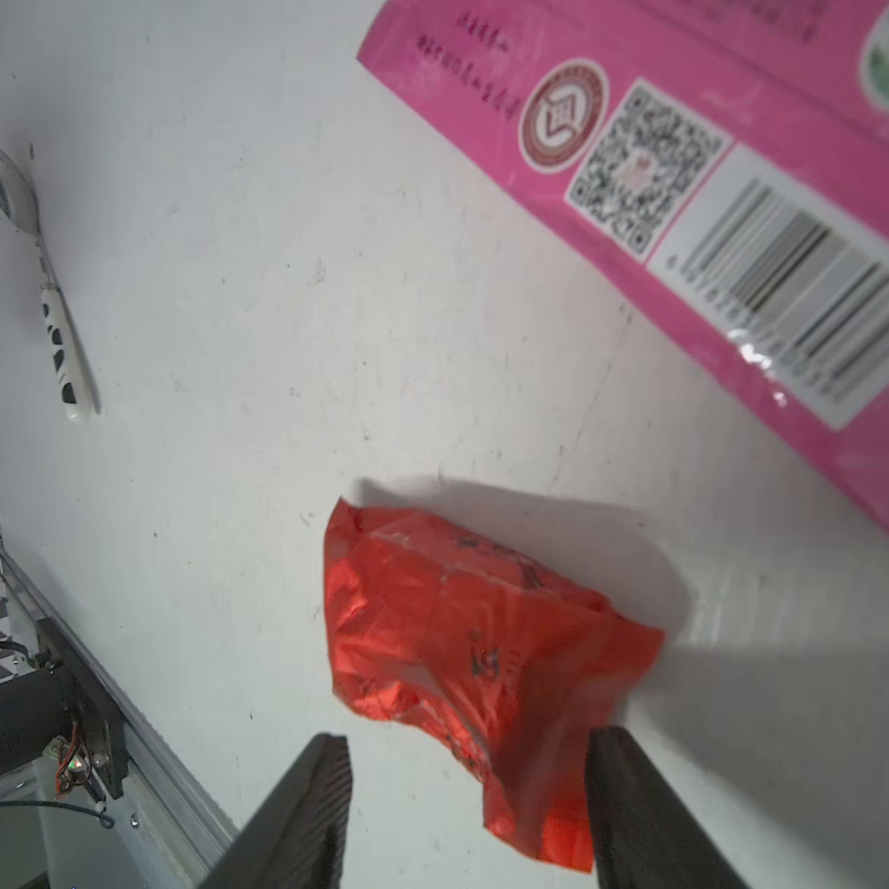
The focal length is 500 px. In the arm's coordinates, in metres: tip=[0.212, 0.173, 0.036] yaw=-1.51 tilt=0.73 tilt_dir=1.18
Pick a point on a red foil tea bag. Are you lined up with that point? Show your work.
Red foil tea bag: pixel (458, 630)
Where the gripper would land if lowered vertically: (446, 734)
Offset right in the image ≈ -0.002 m
Offset up in the image ≈ 0.017 m
Image right, in the arm's axes = (cos(yaw), sin(yaw)) = (cos(-1.51), sin(-1.51)) = (0.061, -0.998)
Image up, in the arm's axes = (-sin(yaw), cos(yaw)) = (0.998, 0.061)
Move = offset right · image right + offset up · image up = -0.002 · (0.061, -0.998) + 0.017 · (0.998, 0.061) = (0.017, 0.003) m
Goal = tip + move = (0.212, 0.173) + (0.017, 0.003) = (0.229, 0.176) m
Distance to move = √(0.017² + 0.003²) = 0.017 m
Lined up (within 0.02 m)? 0.017 < 0.02, so yes
